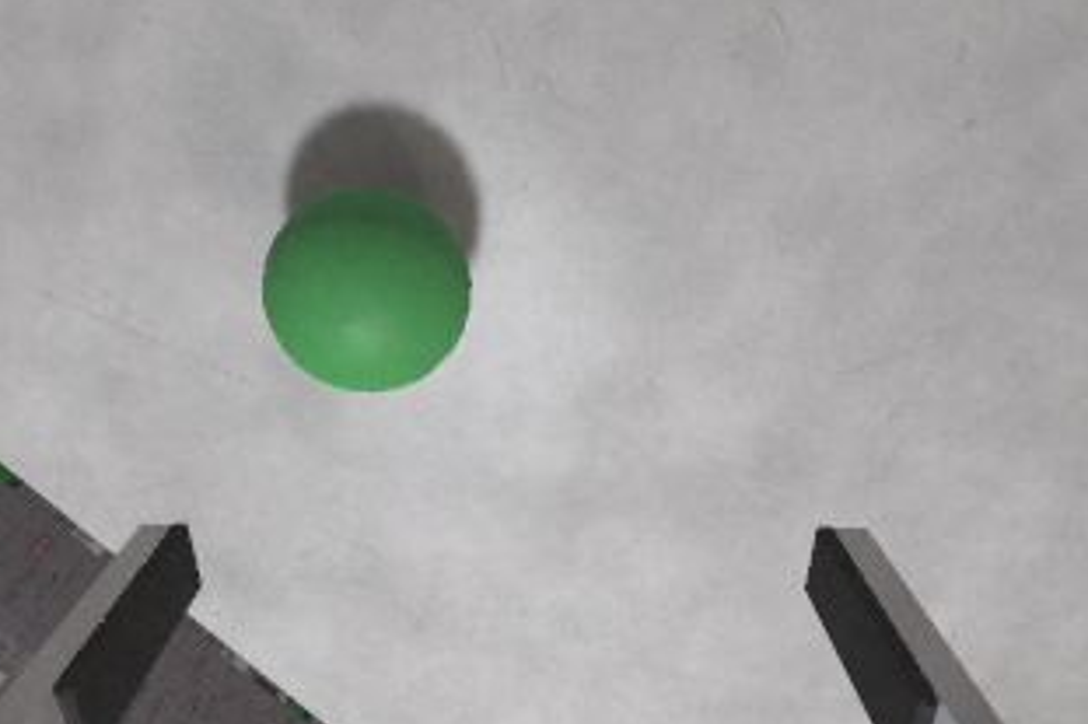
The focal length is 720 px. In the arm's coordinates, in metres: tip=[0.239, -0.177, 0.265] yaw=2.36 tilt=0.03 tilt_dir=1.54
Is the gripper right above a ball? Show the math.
Ball: pixel (365, 288)
Spot straight below the gripper: (506, 247)
Error right in the picture ≈ -0.039 m
Error up in the picture ≈ 0.008 m, ignoring height (the point only appears below the landing spot because of the viewpoint)
Picture right, in the arm's axes = (cos(yaw), sin(yaw)) = (cos(2.36), sin(2.36)) = (-0.710, 0.704)
Picture up, in the arm's axes = (-sin(yaw), cos(yaw)) = (-0.704, -0.710)
Move = error right * picture right + error up * picture up = -0.039 * (-0.710, 0.704) + 0.008 * (-0.704, -0.710) = (0.022, -0.033) m
Goal = tip + move = (0.239, -0.177) + (0.022, -0.033) = (0.261, -0.210) m
Length of the move = sqrt(0.022^2 + (-0.033)^2) = 0.040 m
Lined up (within 0.02 m)? 0.040 >= 0.02, so no
